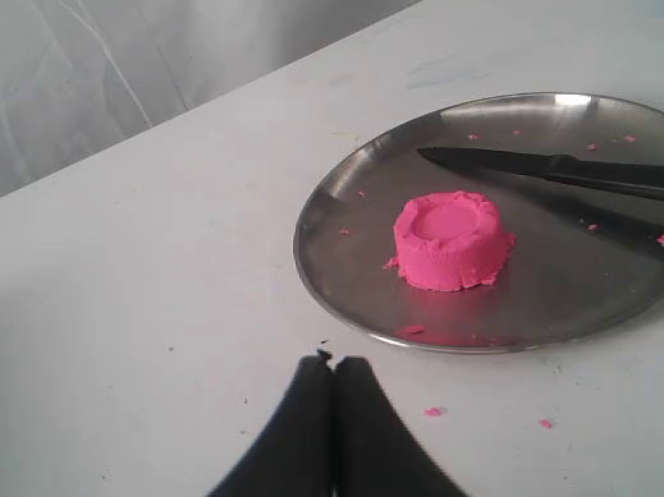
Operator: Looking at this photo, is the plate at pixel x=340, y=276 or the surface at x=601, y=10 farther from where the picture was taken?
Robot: The surface at x=601, y=10
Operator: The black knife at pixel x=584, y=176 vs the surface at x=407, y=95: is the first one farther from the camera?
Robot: No
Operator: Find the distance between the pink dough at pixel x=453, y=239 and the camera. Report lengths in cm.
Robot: 35 centimetres
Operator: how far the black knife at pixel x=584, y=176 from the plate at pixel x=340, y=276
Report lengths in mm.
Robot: 155 millimetres
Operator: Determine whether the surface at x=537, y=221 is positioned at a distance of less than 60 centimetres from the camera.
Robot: Yes
